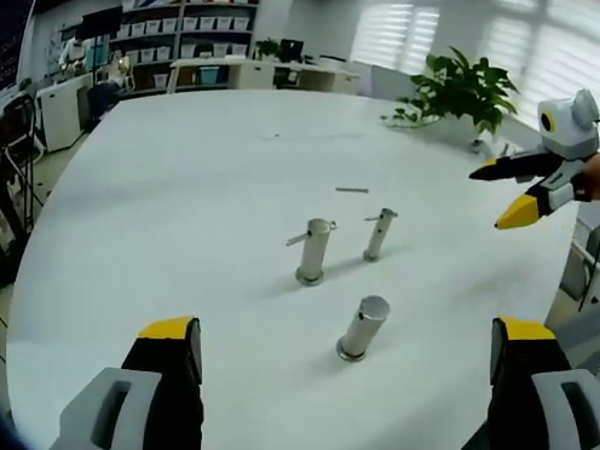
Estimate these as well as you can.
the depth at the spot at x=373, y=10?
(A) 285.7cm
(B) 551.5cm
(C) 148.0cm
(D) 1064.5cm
(A) 285.7cm
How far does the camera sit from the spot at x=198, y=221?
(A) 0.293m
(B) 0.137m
(A) 0.293m
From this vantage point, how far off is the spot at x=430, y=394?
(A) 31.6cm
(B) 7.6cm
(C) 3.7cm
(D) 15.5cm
(D) 15.5cm
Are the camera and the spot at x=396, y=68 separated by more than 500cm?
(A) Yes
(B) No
(B) No
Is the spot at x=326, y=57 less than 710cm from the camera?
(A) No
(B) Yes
(B) Yes
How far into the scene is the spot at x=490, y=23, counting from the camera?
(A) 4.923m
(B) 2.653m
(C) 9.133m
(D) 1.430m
(D) 1.430m
